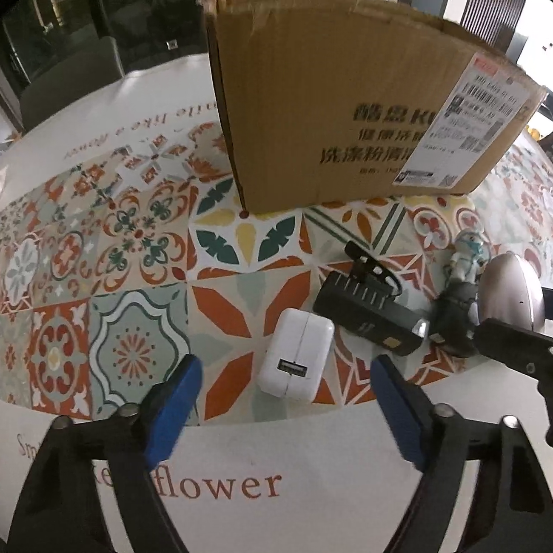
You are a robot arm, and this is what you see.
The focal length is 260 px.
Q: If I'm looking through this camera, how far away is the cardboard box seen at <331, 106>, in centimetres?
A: That's 10.9 cm.
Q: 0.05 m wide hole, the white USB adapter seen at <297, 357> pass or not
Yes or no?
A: Yes
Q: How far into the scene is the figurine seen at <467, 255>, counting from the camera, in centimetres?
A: Somewhere near 16.9 cm.
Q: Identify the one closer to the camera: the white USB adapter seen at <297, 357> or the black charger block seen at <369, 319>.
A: It looks like the white USB adapter is nearer.
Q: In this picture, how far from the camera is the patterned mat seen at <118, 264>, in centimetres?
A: Approximately 18.3 cm.
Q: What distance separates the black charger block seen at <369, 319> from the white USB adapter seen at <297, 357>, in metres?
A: That's roughly 0.053 m.
